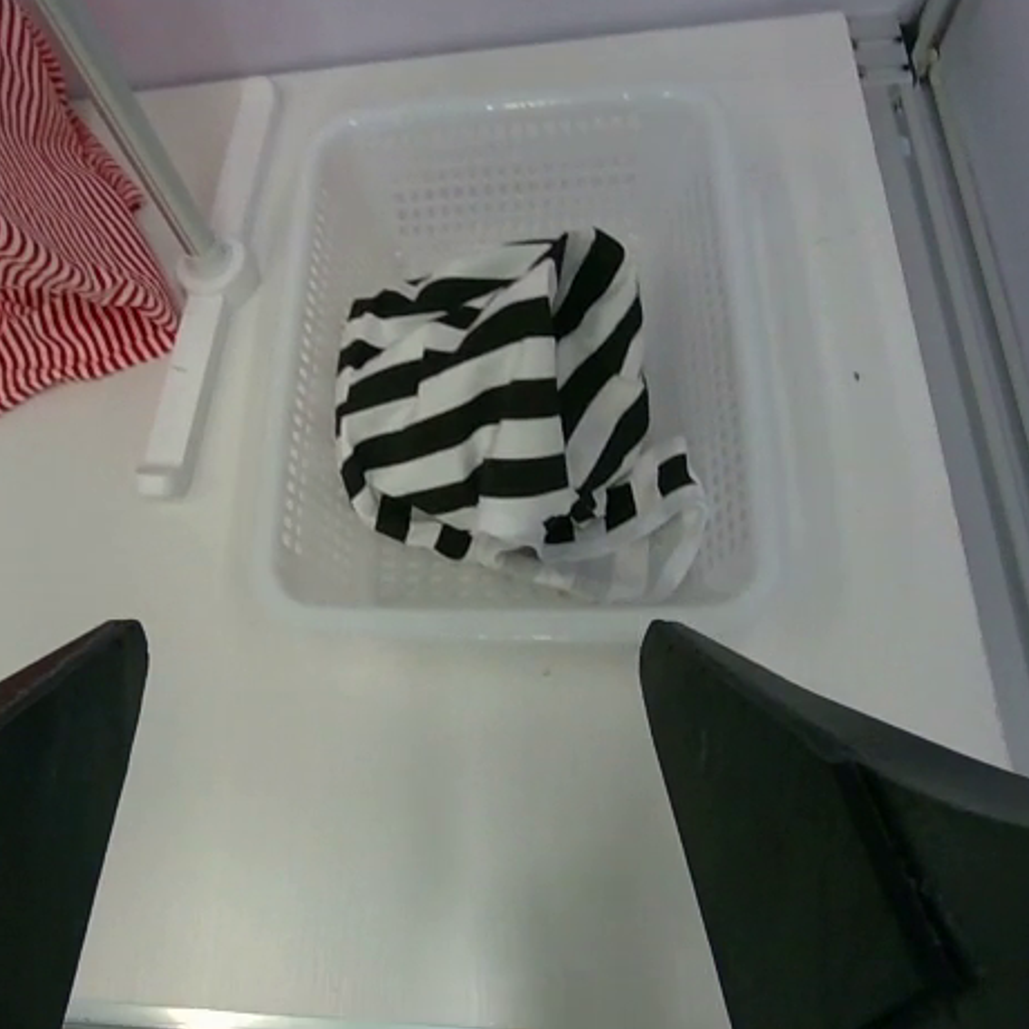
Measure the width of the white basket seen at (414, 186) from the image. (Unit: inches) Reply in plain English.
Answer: 10.4in
